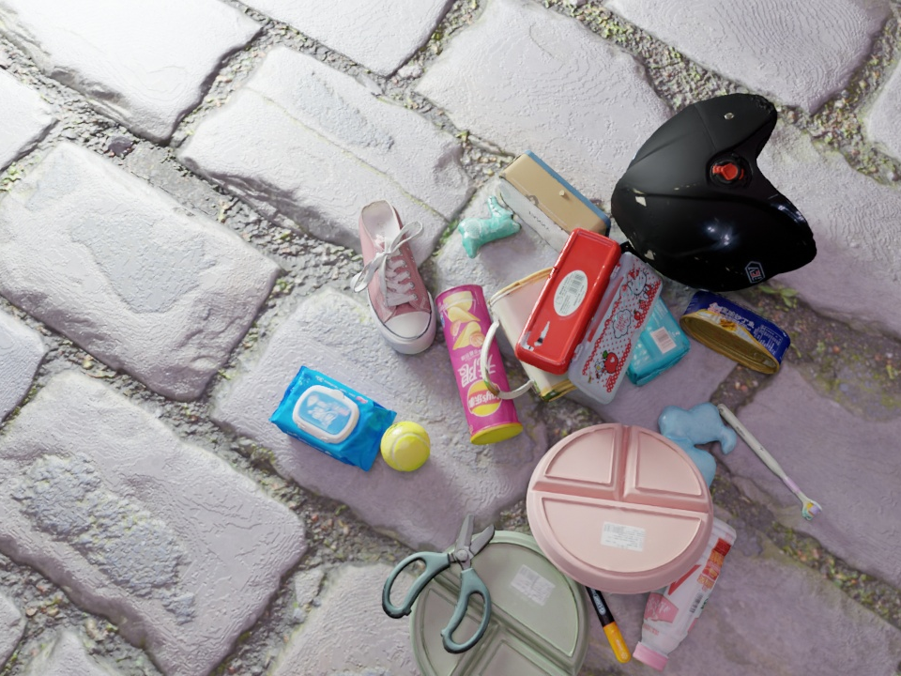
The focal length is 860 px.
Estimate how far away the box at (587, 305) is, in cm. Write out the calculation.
Edges: (614, 240), (550, 373)
Actual span: about 19.3 cm
Span in the image = sqrt((614 - 550)^2 + (373 - 240)^2) = 148 px
Depth = focal length * actual span / span in the image = 860 * 19.3 / 148 = 112.1 cm
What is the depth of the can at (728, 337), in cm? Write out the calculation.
Edges: (686, 307), (783, 356)
Actual span: about 14.8 cm
Span in the image = sqrt((783 - 686)^2 + (356 - 307)^2) = 109 px
Depth = focal length * actual span / span in the image = 860 * 14.8 / 109 = 116.8 cm
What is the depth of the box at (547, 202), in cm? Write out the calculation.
Edges: (515, 158), (606, 235)
Actual span: about 17.0 cm
Span in the image = sqrt((606 - 515)^2 + (235 - 158)^2) = 119 px
Depth = focal length * actual span / span in the image = 860 * 17.0 / 119 = 122.9 cm
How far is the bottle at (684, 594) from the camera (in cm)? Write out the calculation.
Edges: (726, 523), (639, 661)
Actual span: about 20.3 cm
Span in the image = sqrt((726 - 639)^2 + (661 - 523)^2) = 163 px
Depth = focal length * actual span / span in the image = 860 * 20.3 / 163 = 107.1 cm
